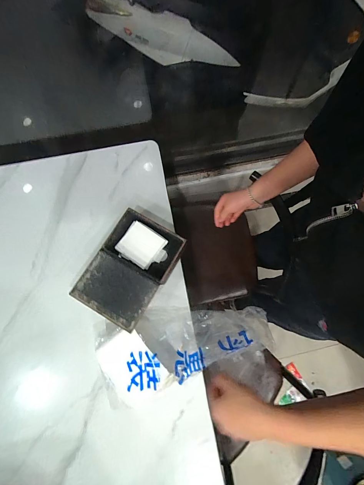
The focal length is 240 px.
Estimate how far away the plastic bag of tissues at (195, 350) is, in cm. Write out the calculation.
Edge pixels: (101, 370), (267, 320)
Physical span ~ 38.0 cm
Span in the image = sqrt((267 - 101)**2 + (370 - 320)**2) = 173 px
Depth = focal length * physical span / span in the image = 240 * 38.0 / 173 = 52.7 cm
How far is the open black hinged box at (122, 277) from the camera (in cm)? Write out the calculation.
Edge pixels: (161, 225), (99, 314)
Physical span ~ 26.4 cm
Span in the image = sqrt((161 - 99)**2 + (314 - 225)**2) = 108 px
Depth = focal length * physical span / span in the image = 240 * 26.4 / 108 = 58.7 cm
